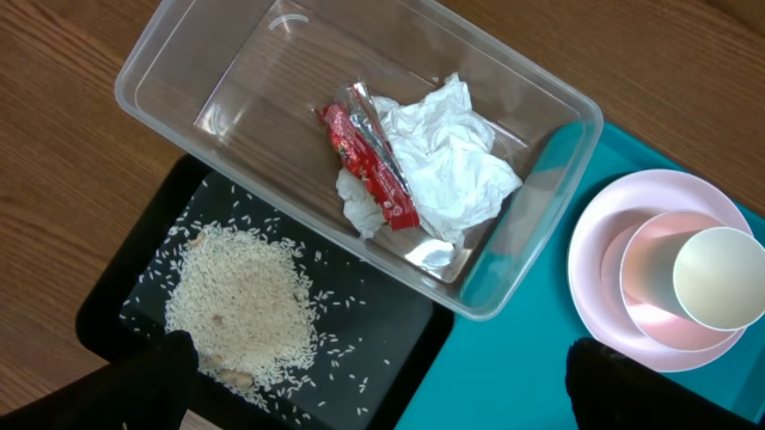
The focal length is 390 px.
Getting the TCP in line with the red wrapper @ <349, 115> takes 29 mm left and 6 mm up.
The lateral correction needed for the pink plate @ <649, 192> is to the right.
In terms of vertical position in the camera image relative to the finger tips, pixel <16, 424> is further down.
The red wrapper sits 322 mm from the camera.
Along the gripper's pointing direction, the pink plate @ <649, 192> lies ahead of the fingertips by 274 mm.
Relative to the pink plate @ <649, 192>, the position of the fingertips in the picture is lower.
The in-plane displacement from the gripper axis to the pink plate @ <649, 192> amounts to 256 mm right and 71 mm down.
